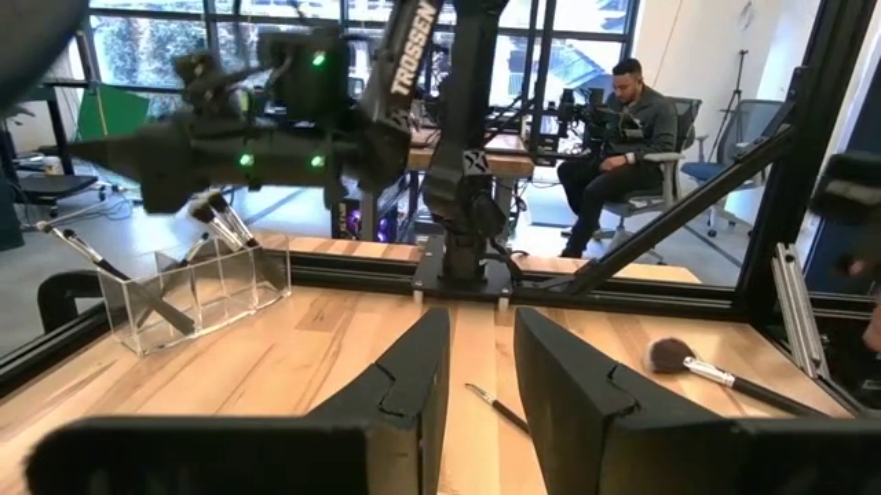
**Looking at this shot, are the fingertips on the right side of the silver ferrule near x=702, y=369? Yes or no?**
no

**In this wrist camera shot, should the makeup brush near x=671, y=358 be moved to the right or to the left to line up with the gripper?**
left

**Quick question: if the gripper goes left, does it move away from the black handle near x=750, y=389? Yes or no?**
yes

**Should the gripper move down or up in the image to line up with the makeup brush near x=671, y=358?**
down

